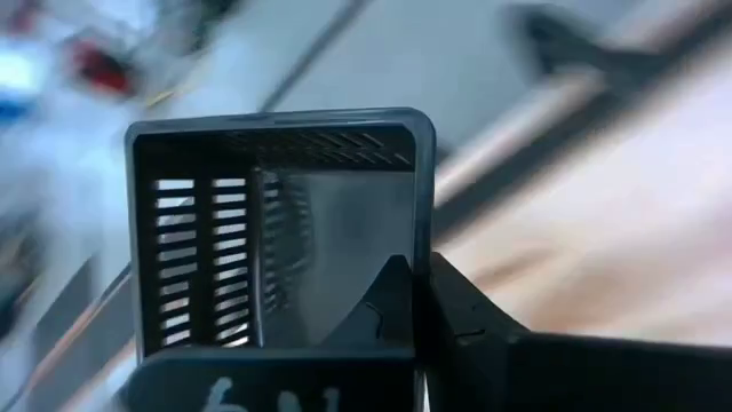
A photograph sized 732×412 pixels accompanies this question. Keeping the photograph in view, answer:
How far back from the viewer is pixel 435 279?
86mm

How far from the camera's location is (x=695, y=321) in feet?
0.642

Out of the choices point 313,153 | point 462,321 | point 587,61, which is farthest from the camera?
point 587,61

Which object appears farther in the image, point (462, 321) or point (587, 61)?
point (587, 61)

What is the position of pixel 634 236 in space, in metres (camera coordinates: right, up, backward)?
(0.158, -0.016, -0.219)

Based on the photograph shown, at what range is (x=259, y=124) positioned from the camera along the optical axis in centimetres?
11.1

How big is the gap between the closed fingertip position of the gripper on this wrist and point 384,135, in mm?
40

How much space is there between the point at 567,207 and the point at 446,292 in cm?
20.2

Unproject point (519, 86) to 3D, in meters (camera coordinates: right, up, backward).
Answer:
(0.117, 0.096, -0.288)

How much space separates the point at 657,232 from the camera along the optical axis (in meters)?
0.213

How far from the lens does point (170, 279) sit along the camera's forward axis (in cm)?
14.6

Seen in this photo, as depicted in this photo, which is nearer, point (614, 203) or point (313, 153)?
point (313, 153)

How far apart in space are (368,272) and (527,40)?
246 millimetres

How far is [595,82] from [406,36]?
7.57 inches

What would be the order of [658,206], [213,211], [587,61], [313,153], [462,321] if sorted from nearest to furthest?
[462,321] < [313,153] < [213,211] < [658,206] < [587,61]

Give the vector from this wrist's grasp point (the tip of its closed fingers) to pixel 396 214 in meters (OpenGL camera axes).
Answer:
(0.000, 0.016, -0.037)

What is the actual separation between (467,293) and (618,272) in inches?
7.58

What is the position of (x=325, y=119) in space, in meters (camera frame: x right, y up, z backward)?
(-0.012, 0.025, -0.102)

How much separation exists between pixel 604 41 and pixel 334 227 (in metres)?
0.235

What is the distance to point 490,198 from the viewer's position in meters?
0.275

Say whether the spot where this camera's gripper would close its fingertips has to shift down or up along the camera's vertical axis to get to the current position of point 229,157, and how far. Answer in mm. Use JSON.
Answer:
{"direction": "up", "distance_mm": 40}

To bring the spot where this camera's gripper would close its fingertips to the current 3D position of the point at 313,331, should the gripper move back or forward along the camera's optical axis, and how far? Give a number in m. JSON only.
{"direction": "forward", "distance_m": 0.055}

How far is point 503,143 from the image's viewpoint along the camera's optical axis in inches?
11.08

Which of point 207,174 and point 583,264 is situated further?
point 583,264

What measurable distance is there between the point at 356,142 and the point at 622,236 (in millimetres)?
194

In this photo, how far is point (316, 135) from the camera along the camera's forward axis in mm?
113

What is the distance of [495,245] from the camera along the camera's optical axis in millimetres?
269
